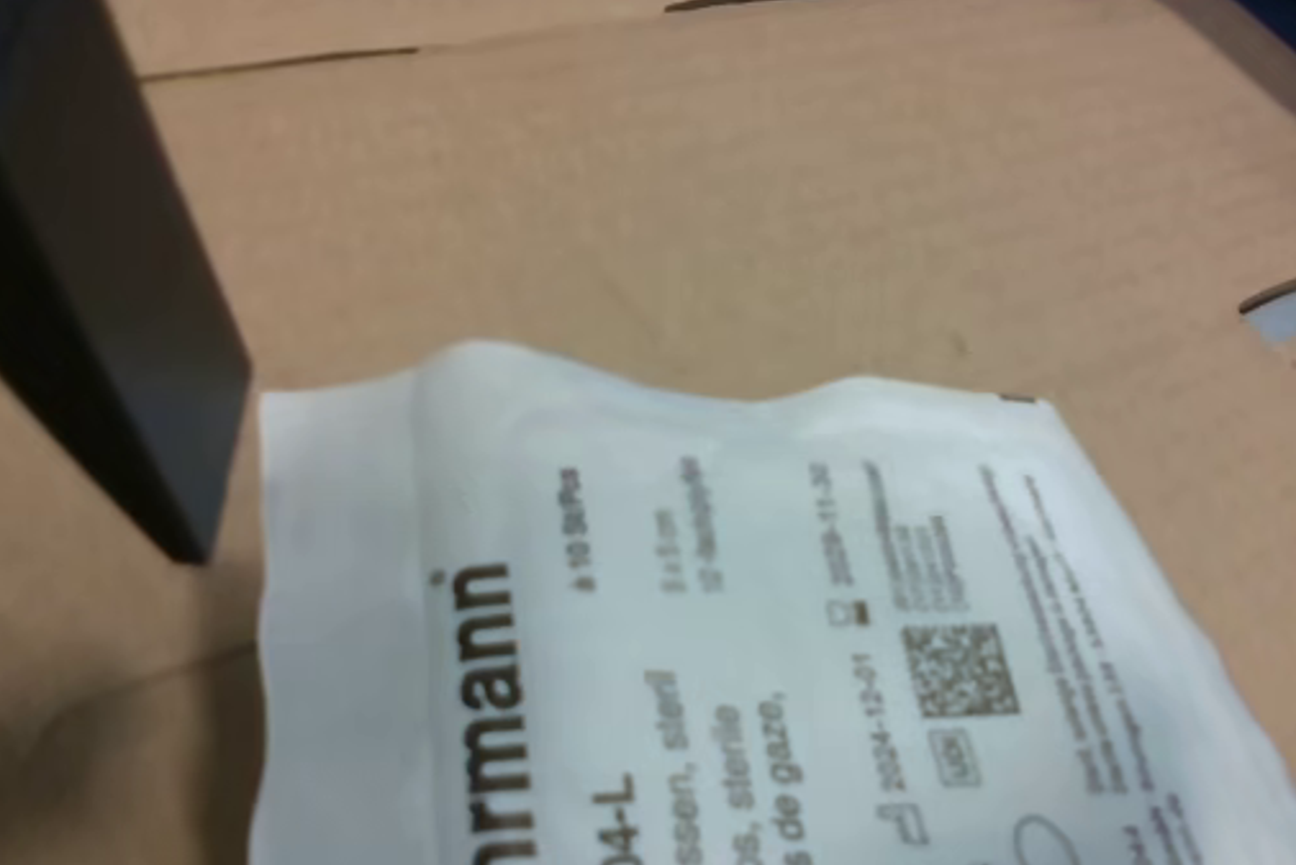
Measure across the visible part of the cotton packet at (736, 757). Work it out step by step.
Real size ≈ 8.3 cm
Opposite edges: (265, 757), (1279, 757)
Size in the image = 1279 - 265 = 1014 px
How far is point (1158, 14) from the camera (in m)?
0.283
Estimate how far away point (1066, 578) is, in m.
0.133
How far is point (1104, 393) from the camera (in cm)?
20.6
